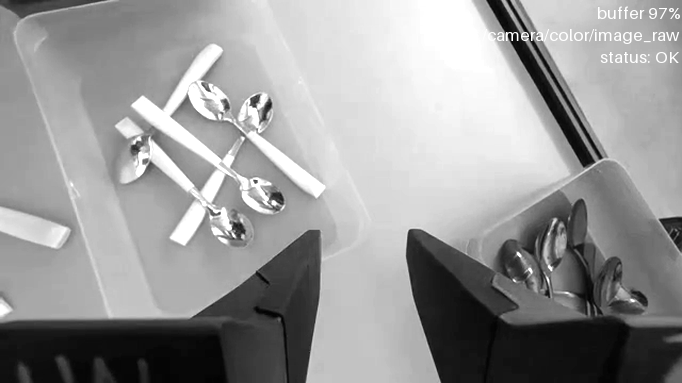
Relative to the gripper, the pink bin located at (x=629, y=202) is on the right.
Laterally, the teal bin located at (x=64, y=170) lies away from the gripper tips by 0.248 metres left.
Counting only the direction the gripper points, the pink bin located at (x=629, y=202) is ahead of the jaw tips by 0.218 metres.
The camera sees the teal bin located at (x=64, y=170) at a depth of 0.299 metres.
